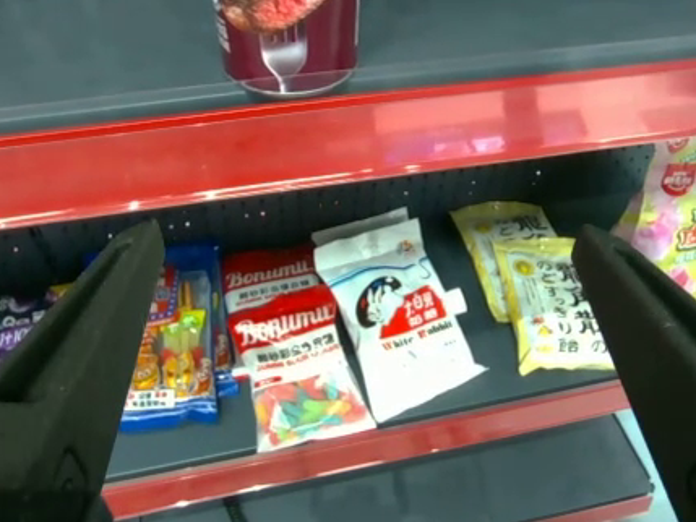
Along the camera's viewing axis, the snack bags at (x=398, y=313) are 24.2 in out.
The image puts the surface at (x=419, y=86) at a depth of 9.5 in.
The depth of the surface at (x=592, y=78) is 10.0 in.
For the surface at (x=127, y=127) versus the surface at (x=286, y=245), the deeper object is the surface at (x=286, y=245).
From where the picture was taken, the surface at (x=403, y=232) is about 26.6 in away.
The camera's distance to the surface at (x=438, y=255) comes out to 28.4 in.
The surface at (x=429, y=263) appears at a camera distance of 25.9 in.
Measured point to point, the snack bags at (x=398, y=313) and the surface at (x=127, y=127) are 17.2 in apart.
